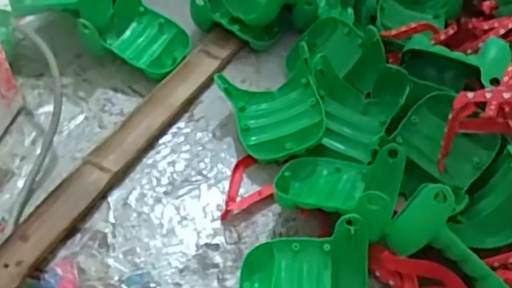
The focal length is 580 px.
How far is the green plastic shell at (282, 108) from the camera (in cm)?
53.2
